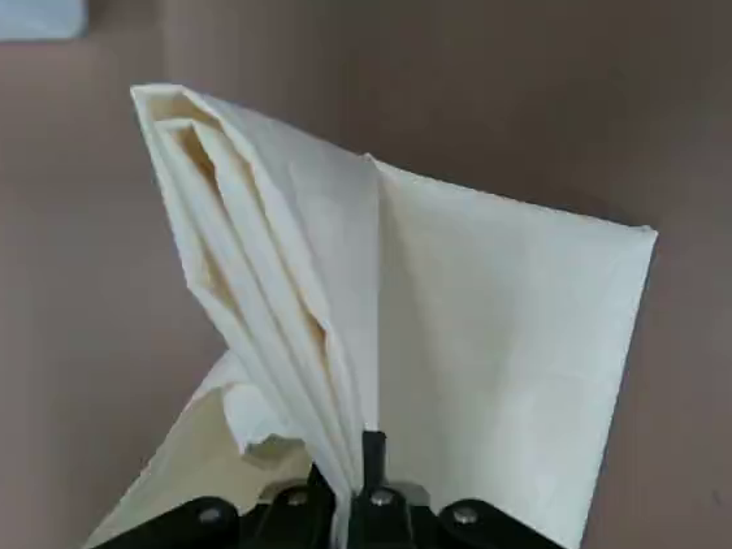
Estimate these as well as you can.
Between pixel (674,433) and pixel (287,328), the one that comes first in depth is pixel (287,328).
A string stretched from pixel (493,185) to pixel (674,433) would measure nineteen centimetres.
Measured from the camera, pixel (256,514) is ten centimetres away.
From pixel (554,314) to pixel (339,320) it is thirteen centimetres.
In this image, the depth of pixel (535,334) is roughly twenty-two centimetres.
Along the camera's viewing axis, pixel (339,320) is twelve centimetres out.
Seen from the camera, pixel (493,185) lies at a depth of twenty-eight centimetres.
